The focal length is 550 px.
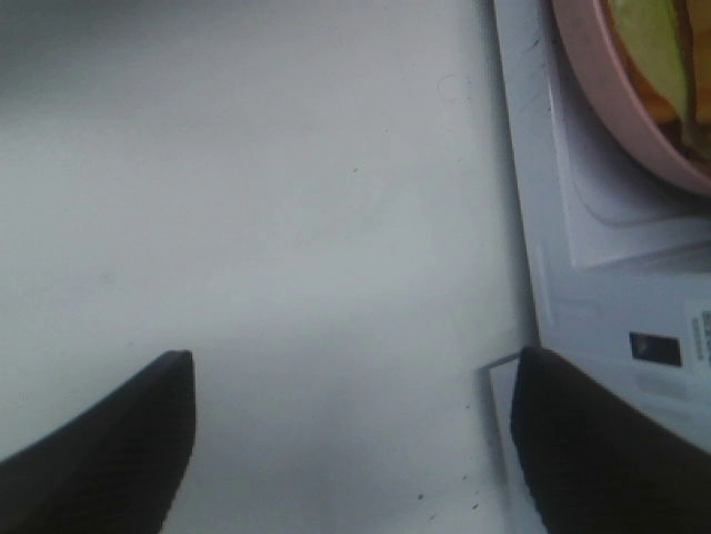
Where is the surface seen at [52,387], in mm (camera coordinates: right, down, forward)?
(-115, 54, 213)

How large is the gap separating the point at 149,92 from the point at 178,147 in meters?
0.02

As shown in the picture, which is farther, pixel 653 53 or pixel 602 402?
pixel 653 53

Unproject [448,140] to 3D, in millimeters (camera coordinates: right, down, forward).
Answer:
(48, -54, 288)

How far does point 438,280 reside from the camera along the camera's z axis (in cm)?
28.4

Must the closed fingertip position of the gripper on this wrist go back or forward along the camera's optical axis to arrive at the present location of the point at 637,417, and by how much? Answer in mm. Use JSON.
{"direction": "back", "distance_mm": 31}

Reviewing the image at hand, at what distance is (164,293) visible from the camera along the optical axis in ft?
0.76

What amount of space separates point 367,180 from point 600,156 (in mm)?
112

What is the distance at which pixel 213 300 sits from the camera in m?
0.24

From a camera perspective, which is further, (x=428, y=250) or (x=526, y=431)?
(x=428, y=250)

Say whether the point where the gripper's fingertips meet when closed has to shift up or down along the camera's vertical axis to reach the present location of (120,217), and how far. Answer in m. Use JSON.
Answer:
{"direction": "up", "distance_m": 0.042}

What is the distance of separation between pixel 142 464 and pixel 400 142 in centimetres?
21.3

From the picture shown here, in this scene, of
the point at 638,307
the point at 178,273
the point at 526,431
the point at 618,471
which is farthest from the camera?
the point at 178,273

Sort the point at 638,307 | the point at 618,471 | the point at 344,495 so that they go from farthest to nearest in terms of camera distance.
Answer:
the point at 344,495 > the point at 638,307 > the point at 618,471

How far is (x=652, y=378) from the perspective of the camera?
20.0cm

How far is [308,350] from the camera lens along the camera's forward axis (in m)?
0.26

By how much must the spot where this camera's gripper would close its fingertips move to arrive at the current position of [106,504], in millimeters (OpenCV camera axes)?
(-35, 5, -42)

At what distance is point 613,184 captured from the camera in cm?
27.0

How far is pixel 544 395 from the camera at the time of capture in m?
0.10

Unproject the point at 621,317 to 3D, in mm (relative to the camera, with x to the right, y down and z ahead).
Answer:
(103, 28, 216)

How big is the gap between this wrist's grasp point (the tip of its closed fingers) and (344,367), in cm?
14.4

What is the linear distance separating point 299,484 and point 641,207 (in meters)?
0.21

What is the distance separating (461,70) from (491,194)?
0.219 feet

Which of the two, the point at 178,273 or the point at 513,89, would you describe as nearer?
the point at 178,273

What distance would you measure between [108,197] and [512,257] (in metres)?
0.20

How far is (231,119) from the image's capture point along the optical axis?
24.4 cm

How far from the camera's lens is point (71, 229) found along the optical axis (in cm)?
21.8
